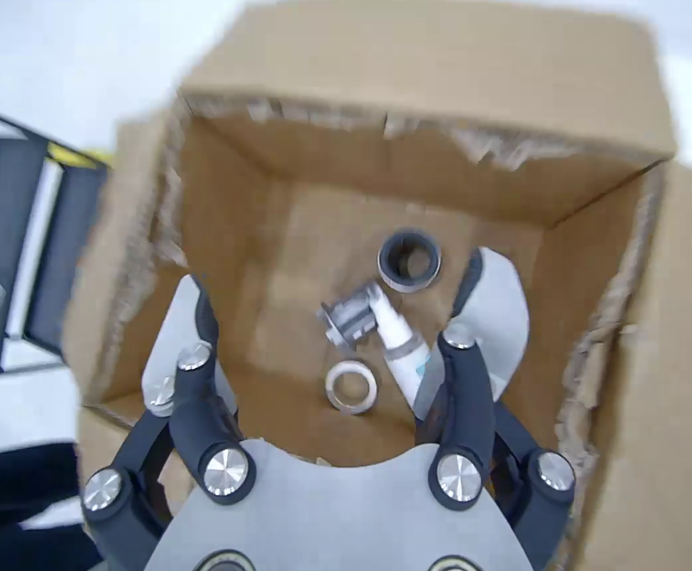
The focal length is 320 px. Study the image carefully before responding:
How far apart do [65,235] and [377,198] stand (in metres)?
1.404

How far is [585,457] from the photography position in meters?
0.155

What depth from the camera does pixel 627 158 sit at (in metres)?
0.148

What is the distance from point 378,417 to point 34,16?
252.6cm

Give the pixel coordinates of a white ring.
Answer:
(352, 388)

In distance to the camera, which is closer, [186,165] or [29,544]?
[186,165]

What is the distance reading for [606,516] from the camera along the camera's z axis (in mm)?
149

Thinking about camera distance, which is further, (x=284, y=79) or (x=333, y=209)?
(x=333, y=209)

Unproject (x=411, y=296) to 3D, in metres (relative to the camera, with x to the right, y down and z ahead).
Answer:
(0.059, 0.012, 0.313)

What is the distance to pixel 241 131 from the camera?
24.4cm

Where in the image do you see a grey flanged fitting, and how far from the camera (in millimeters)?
(349, 317), 286 millimeters

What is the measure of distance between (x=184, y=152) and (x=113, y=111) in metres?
1.505

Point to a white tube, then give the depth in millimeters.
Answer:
(401,349), 270 millimeters

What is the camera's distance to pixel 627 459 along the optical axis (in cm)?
14.8

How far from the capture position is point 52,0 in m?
1.417

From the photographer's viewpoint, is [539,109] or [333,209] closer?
[539,109]

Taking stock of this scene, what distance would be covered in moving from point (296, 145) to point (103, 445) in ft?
0.799

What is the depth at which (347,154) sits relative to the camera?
0.240 metres

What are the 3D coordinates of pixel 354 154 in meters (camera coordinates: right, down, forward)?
(0.003, -0.099, 0.237)

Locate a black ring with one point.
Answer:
(409,262)

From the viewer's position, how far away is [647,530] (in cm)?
14.6
